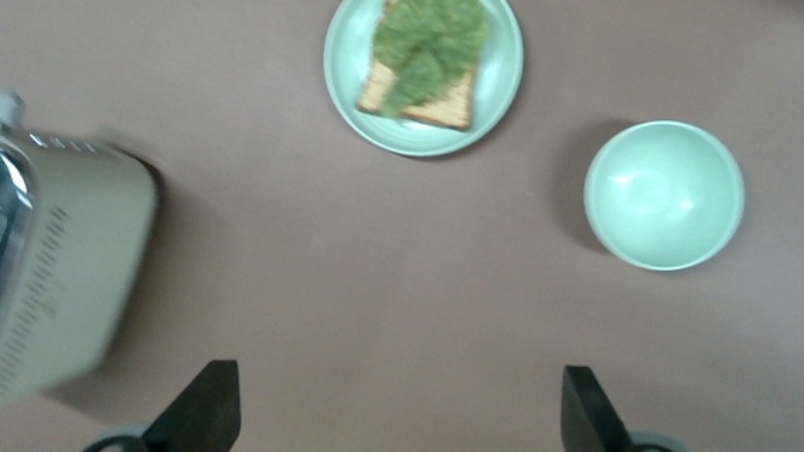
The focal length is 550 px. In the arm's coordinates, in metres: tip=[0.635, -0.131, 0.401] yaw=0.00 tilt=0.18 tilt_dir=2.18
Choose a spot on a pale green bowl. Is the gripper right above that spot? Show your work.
Pale green bowl: at (663, 196)
Going straight down, the gripper lands at: (469, 271)
Error right in the image: about 0.192 m
Error up in the image: about 0.072 m
Image right, in the arm's axes = (cos(yaw), sin(yaw)) = (cos(0.00), sin(0.00)) = (1.000, 0.000)
Image up, in the arm's axes = (-sin(yaw), cos(yaw)) = (0.000, 1.000)
Move = error right * image right + error up * image up = 0.192 * (1.000, 0.000) + 0.072 * (0.000, 1.000) = (0.192, 0.072) m
New position = tip + move = (0.635, -0.131) + (0.192, 0.072) = (0.827, -0.059) m
Distance to move = sqrt(0.192^2 + 0.072^2) = 0.205 m
Lined up (within 0.02 m)? 0.205 >= 0.02, so no
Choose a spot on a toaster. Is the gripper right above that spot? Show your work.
Toaster: at (68, 206)
Going straight down, the gripper lands at: (469, 271)
Error right in the image: about -0.339 m
Error up in the image: about 0.071 m
Image right, in the arm's axes = (cos(yaw), sin(yaw)) = (cos(0.00), sin(0.00)) = (1.000, 0.000)
Image up, in the arm's axes = (-sin(yaw), cos(yaw)) = (0.000, 1.000)
Move = error right * image right + error up * image up = -0.339 * (1.000, 0.000) + 0.071 * (0.000, 1.000) = (-0.339, 0.071) m
New position = tip + move = (0.635, -0.131) + (-0.339, 0.071) = (0.296, -0.060) m
Distance to move = sqrt((-0.339)^2 + 0.071^2) = 0.346 m
Lined up (within 0.02 m)? 0.346 >= 0.02, so no
